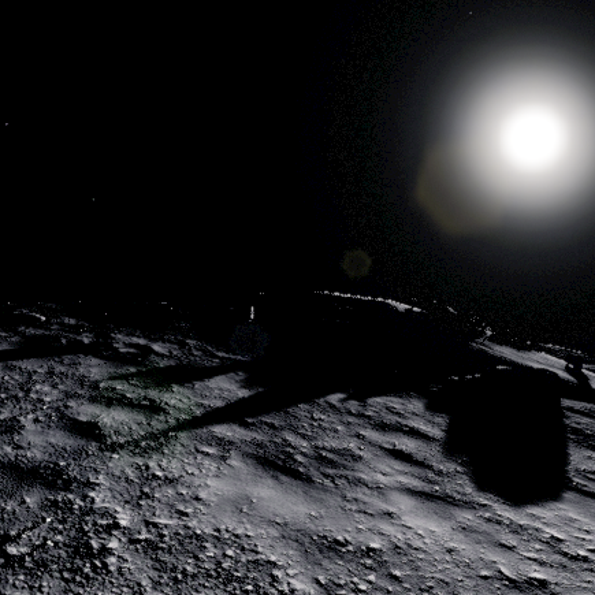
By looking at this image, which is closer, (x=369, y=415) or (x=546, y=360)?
(x=369, y=415)

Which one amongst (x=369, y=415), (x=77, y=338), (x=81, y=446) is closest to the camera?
(x=81, y=446)

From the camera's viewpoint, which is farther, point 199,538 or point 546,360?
point 546,360

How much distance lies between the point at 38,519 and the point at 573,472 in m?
6.93

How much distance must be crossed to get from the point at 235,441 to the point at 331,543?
92.1 inches

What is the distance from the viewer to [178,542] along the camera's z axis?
3420mm

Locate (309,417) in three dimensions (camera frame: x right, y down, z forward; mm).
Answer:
(205, 1933, 6951)

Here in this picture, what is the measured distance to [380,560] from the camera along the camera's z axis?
346 centimetres

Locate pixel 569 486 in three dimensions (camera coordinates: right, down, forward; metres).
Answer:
(3.77, 2.63, 5.94)

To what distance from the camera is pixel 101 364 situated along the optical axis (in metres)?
7.91

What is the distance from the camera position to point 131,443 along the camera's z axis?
517cm

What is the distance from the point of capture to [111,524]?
11.7ft

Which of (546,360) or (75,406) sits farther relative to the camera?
(546,360)

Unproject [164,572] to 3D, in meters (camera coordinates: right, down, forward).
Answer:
(-0.92, 1.92, 3.07)

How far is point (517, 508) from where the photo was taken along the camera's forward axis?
16.0 ft

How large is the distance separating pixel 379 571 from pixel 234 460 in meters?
2.30

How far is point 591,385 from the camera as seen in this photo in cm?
1515

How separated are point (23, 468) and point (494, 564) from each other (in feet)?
14.3

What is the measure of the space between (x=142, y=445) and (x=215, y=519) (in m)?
1.78

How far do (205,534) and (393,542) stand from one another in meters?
1.58

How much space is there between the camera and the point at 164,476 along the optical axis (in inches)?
176

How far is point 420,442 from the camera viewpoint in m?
6.67

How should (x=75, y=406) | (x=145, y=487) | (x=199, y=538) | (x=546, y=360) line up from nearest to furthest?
(x=199, y=538) → (x=145, y=487) → (x=75, y=406) → (x=546, y=360)
